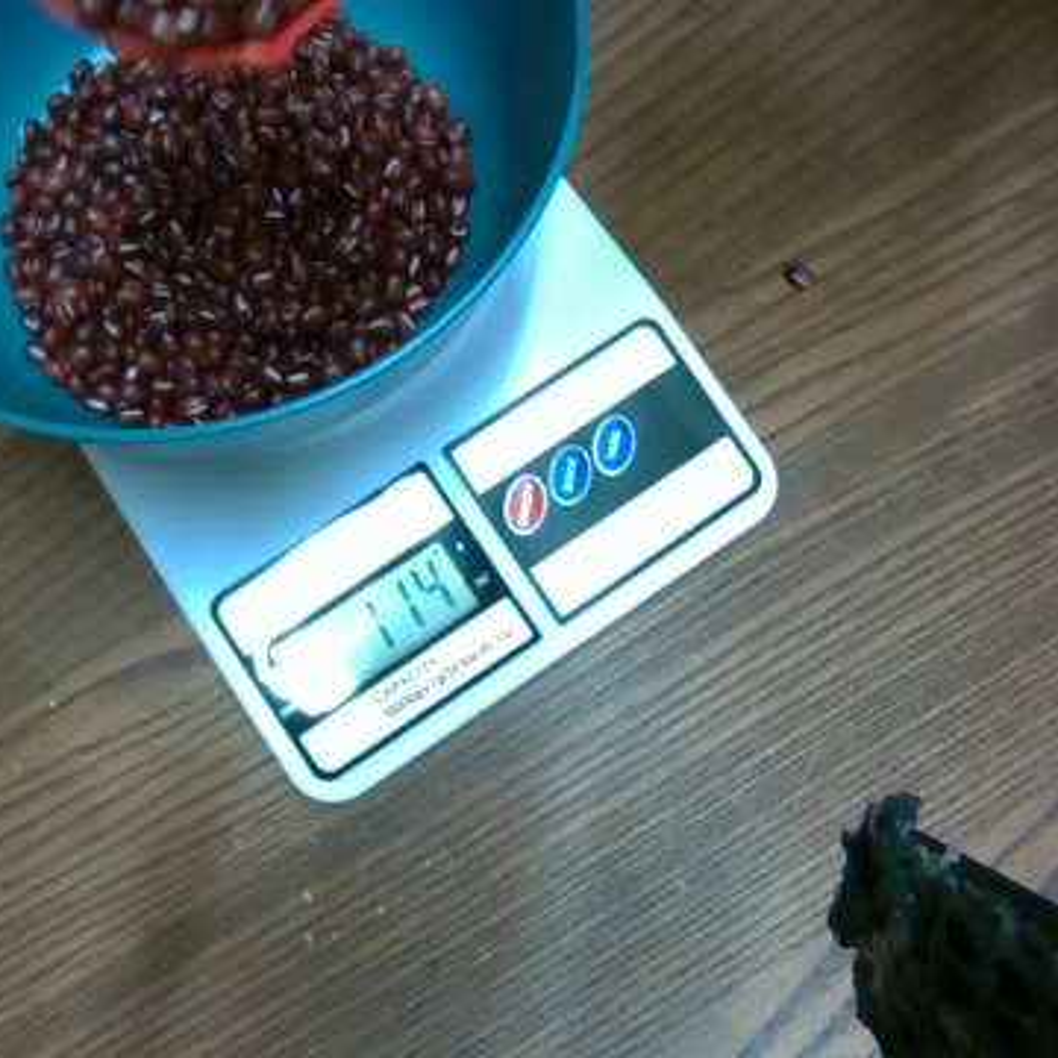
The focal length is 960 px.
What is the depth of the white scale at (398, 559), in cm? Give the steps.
Actual size ≈ 15.1 cm
Edges: (201, 636), (679, 330)
Apparent size = √((679 − 201)² + (636 − 330)²) = 568 px
Depth = focal length × actual size / apparent size = 960 × 15.1 / 568 = 25.5 cm
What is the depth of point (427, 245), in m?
0.233
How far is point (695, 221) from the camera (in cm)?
28.7
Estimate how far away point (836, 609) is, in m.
0.262
